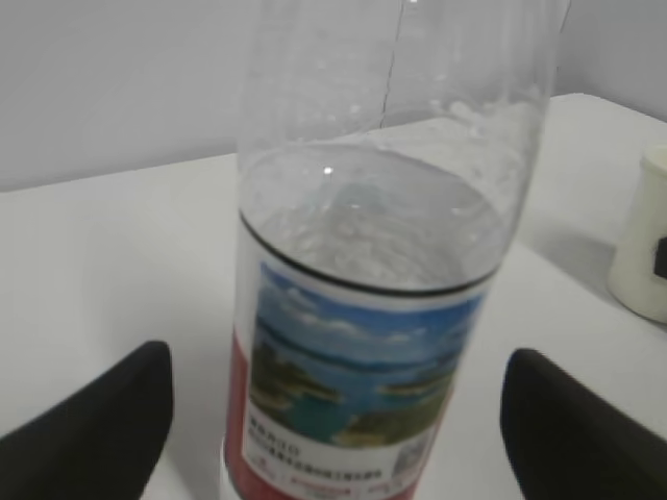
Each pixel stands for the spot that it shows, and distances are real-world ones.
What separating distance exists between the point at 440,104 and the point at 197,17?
0.311m

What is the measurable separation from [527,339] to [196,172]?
0.265 meters

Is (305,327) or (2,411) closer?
(305,327)

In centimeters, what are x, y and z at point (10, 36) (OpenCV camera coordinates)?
(-19.0, -11.5, 30.4)

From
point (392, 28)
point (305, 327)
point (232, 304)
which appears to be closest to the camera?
point (305, 327)

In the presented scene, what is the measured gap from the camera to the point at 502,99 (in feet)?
2.175

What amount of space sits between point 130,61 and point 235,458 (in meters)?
0.300

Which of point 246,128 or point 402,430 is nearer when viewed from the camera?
point 402,430

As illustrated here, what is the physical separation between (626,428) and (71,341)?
228mm

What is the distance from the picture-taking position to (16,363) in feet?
0.725

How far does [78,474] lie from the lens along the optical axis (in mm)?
72

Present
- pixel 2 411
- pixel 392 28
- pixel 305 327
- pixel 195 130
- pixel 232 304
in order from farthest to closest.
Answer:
1. pixel 392 28
2. pixel 195 130
3. pixel 232 304
4. pixel 2 411
5. pixel 305 327

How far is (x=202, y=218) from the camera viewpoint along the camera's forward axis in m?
0.343

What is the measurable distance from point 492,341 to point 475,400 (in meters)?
0.046

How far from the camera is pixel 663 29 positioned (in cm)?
59.7

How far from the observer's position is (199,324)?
0.839ft

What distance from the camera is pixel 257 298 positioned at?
110mm

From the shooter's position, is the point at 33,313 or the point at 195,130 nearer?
the point at 33,313

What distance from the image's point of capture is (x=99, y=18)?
329 millimetres

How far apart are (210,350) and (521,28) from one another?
1.812 ft

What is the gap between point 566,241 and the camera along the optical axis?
1.243ft

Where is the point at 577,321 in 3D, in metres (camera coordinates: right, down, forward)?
(0.141, 0.051, 0.298)

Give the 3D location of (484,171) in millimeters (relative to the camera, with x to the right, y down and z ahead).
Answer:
(139, -57, 476)
